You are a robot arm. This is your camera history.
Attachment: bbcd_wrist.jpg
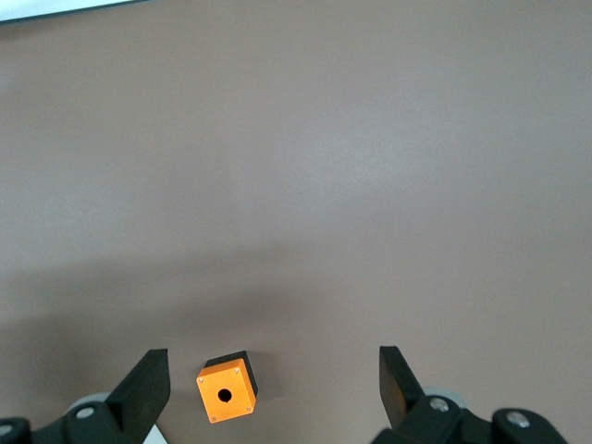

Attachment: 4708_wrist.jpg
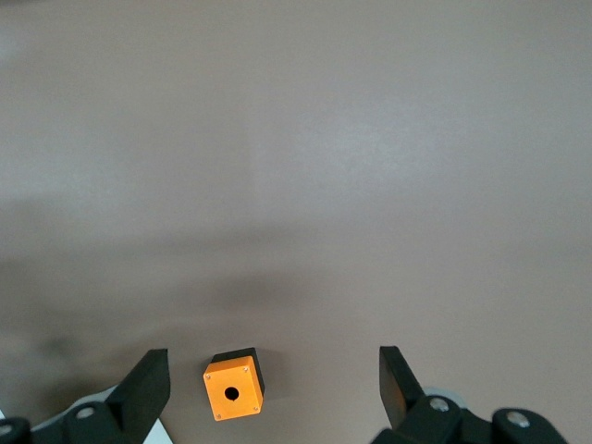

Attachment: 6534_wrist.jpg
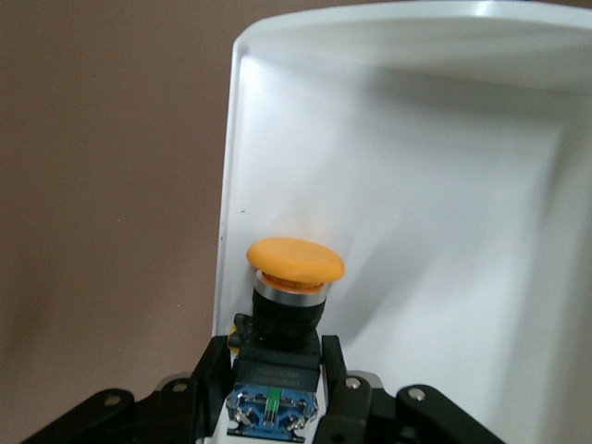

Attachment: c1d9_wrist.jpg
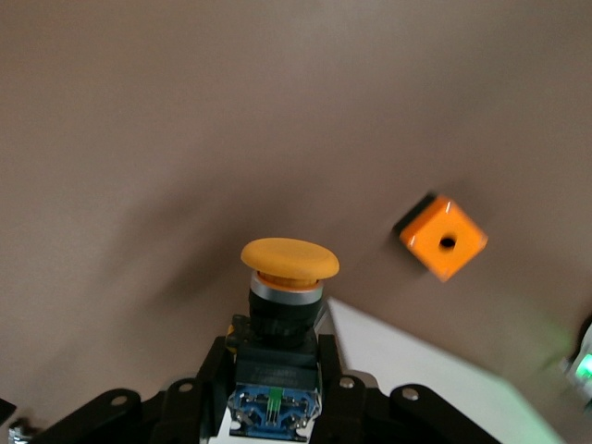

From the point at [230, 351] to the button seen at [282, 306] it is 32 mm.
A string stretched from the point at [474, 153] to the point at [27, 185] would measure 578 mm.
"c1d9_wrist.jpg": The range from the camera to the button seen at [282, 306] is 135 mm.
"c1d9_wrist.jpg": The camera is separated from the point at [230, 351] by 147 mm.
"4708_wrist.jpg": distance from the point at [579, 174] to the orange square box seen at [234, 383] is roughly 608 mm
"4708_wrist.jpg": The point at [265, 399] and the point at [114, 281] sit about 315 mm from each other.
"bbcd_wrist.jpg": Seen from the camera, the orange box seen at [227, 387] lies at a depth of 549 mm.
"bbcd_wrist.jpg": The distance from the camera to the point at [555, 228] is 583 mm.
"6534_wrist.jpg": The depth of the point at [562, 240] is 163 mm.
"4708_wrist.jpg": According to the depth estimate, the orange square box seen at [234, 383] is 527 mm from the camera.
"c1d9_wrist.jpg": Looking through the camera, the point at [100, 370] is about 542 mm away.
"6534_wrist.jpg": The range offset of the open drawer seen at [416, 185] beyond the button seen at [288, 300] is 22 mm.
